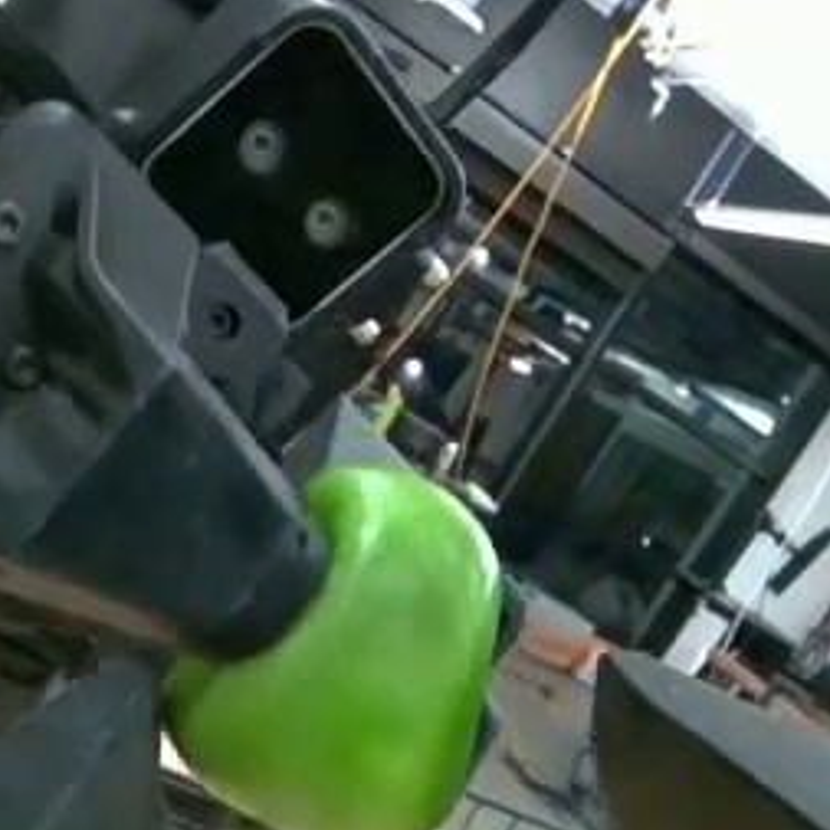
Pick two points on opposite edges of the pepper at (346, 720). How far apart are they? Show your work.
True size ~ 2.3 cm
Edge pixels: (257, 654), (457, 803)
Apparent size = sqrt((457 - 257)**2 + (803 - 654)**2) = 249 px
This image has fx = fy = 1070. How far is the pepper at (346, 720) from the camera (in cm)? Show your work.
Depth = focal length * true size / apparent size = 1070 * 2.3 / 249 = 9.9 cm
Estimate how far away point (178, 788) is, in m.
0.63
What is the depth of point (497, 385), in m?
4.95
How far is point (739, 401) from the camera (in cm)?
503.3
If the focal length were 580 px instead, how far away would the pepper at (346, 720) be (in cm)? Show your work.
Depth = focal length * true size / apparent size = 580 * 2.3 / 249 = 5.4 cm
